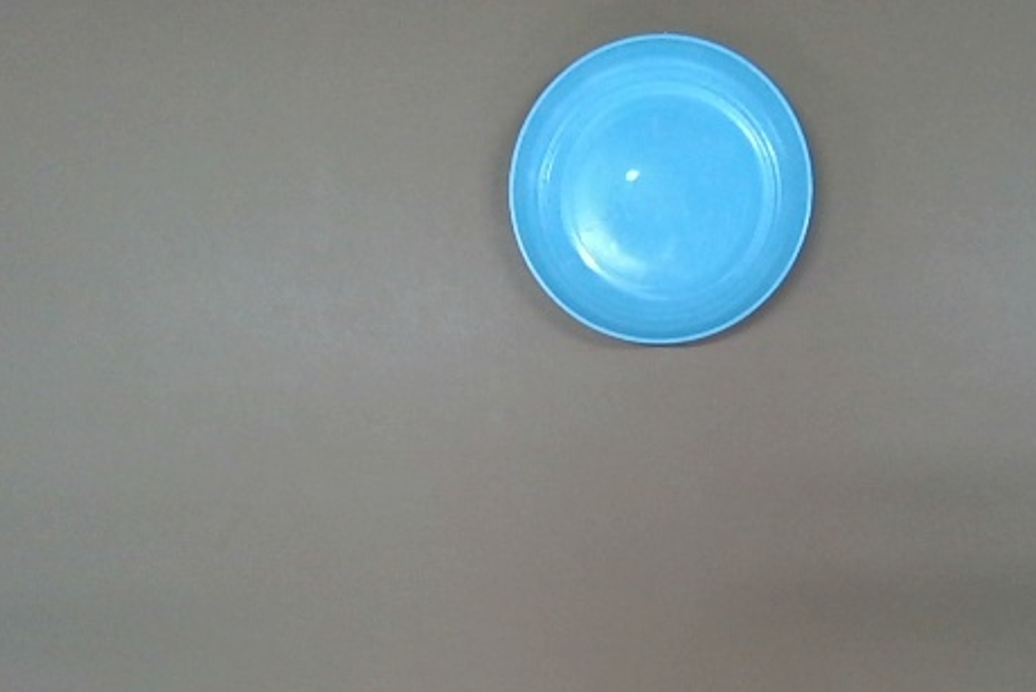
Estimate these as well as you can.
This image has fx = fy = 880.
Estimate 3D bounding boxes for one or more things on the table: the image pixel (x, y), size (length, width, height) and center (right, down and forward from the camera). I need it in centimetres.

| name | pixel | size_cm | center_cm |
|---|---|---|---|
| blue plate | [661, 185] | [19.3, 19.3, 2.3] | [9.7, -10.1, 59.9] |

